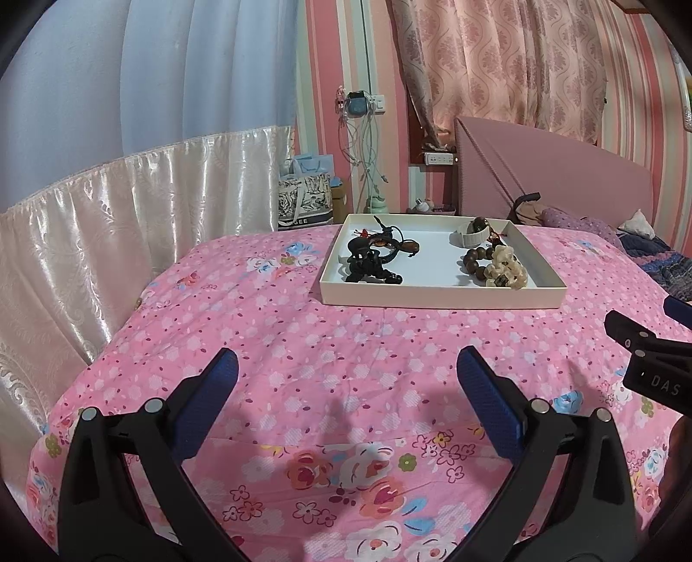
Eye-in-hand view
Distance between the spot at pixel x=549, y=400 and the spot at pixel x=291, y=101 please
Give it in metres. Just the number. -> 1.39
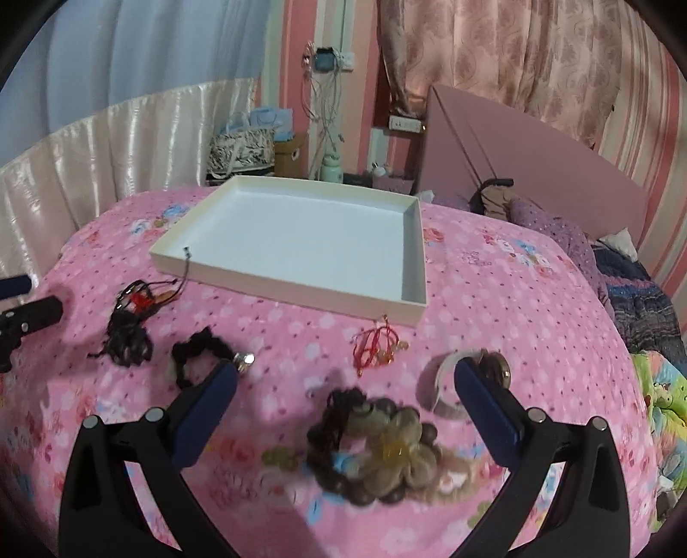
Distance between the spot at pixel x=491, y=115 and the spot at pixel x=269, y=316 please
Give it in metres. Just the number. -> 1.27
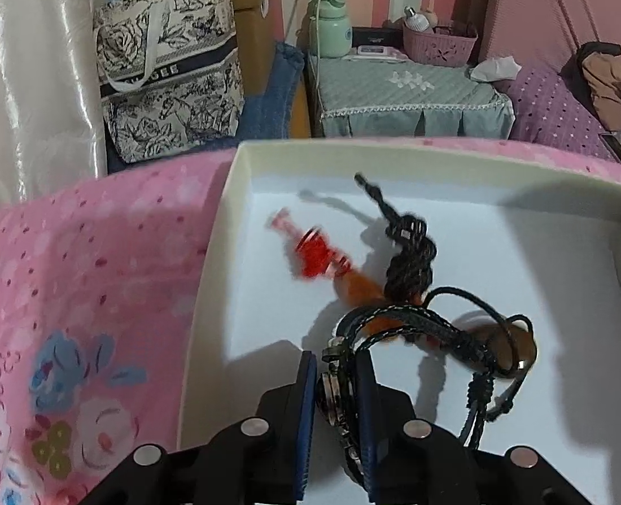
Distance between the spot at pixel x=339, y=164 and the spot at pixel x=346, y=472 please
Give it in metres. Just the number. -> 0.13
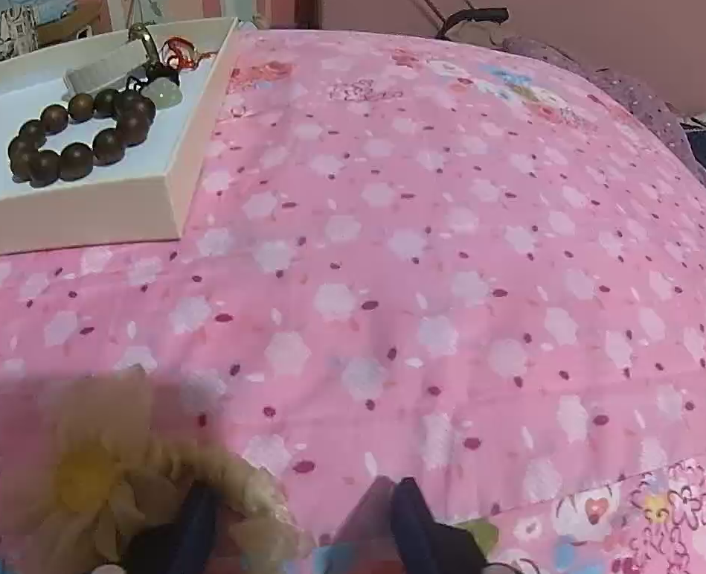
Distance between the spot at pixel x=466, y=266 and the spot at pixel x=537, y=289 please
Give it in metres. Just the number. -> 0.03
